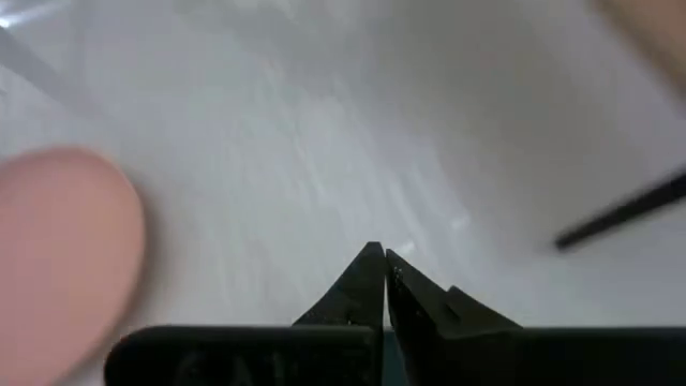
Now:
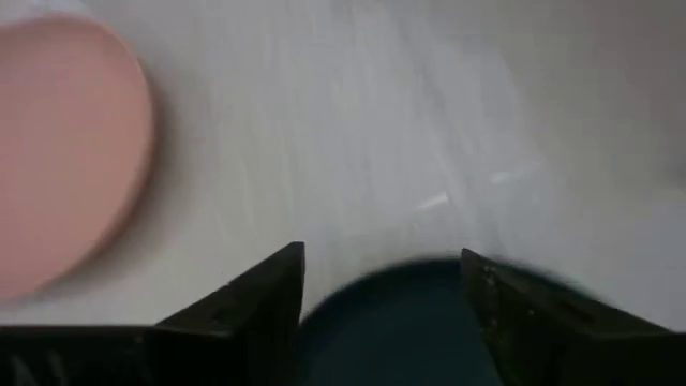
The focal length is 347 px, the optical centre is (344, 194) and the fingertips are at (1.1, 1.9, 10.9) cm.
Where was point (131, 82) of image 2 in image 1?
[123, 196]
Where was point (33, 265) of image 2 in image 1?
[36, 367]
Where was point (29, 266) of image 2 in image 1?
[32, 368]
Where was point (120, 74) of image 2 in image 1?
[112, 192]
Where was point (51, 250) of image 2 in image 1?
[54, 351]
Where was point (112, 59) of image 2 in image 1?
[104, 180]
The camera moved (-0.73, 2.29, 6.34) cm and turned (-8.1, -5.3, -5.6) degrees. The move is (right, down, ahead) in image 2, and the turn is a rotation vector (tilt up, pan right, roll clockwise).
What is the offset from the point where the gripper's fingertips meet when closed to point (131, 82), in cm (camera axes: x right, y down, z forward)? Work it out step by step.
Match in image 1: (123, 196)
Lens distortion: small
With the camera's turn undone = (123, 196) rotated by (8.1, 5.3, 5.6) degrees = (166, 129)
Shift in y = 129 - 82 = 47 px
Pixels from centre = 129 - 194 = -65 px
Depth = (focal length × move down - pixels from centre × move ahead) / shift = (347 × 2.29 - (-65) × 6.34) / 47 = (794.63 - (-412.1)) / 47 = 1206.73 / 47 = 25.7 cm
Right of the camera ≈ -16.0 cm
Down from the camera ≈ -8.4 cm
From the fingertips = (right, down, depth) - fingertips = (-16.0, -8.4, 25.7) - (1.1, 1.9, 10.9) = (-17.1, -10.3, 14.8) cm
Is that point where the fingertips would close? no
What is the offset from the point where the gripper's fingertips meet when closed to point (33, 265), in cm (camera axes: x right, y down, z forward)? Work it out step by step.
Match in image 1: (36, 367)
Lens distortion: small
With the camera's turn undone = (36, 367) rotated by (8.1, 5.3, 5.6) degrees = (91, 275)
Shift in x = 91 - 33 = 58 px
Pixels from centre = 91 - 344 = -253 px
Depth = (focal length × move right - pixels from centre × move ahead) / shift = (347 × (-0.73) - (-253) × 6.34) / 58 = (-253.31 - (-1604.02)) / 58 = 1350.71 / 58 = 23.3 cm
Right of the camera ≈ -21.2 cm
Down from the camera ≈ 4.9 cm
From the fingertips = (right, down, depth) - fingertips = (-21.2, 4.9, 23.3) - (1.1, 1.9, 10.9) = (-22.3, 3.0, 12.4) cm
Is that point where the fingertips would close? no
